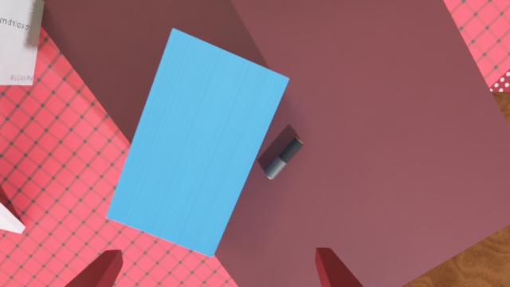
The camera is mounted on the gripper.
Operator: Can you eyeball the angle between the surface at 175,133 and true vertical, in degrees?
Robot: 90 degrees
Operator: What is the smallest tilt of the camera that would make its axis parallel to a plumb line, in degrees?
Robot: 10 degrees
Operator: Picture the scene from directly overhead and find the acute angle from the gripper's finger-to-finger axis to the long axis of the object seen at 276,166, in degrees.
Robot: 50 degrees
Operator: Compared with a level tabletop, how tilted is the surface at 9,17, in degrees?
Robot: 90 degrees
